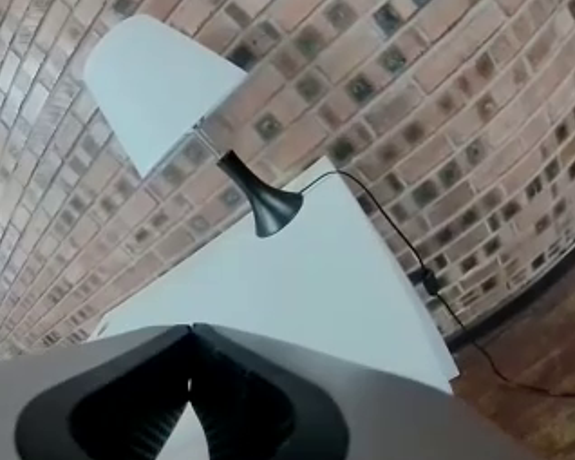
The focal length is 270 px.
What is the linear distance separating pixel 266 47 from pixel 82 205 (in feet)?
1.84

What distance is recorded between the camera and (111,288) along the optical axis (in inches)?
26.90

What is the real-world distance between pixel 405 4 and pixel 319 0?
15.0 cm

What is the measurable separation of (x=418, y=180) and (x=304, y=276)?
0.37 meters

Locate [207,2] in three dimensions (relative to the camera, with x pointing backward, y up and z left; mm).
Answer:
(-356, 384, 109)

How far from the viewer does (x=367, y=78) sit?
44.6cm

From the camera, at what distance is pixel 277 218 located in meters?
0.41

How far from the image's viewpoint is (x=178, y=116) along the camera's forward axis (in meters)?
0.26

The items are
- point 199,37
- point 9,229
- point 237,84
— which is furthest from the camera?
point 9,229

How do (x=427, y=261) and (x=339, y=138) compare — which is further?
(x=427, y=261)

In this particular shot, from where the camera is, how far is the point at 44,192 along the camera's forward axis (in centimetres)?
51.6

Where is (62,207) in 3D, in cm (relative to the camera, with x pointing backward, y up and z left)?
(-54.0, 4.5, 57.1)

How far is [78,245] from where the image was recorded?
60.4 centimetres

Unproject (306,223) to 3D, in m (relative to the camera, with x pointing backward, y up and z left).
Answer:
(-0.375, 0.008, -0.025)

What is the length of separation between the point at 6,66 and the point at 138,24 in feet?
1.62

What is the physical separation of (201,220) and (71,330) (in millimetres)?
795

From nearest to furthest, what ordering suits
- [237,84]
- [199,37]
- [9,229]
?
1. [237,84]
2. [199,37]
3. [9,229]

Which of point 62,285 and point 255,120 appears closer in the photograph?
point 255,120

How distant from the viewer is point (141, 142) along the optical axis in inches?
11.23

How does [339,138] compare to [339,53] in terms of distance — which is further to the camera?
[339,138]

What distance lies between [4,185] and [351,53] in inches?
37.03

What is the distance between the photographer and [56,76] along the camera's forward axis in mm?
377

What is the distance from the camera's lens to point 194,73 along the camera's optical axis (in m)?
0.27
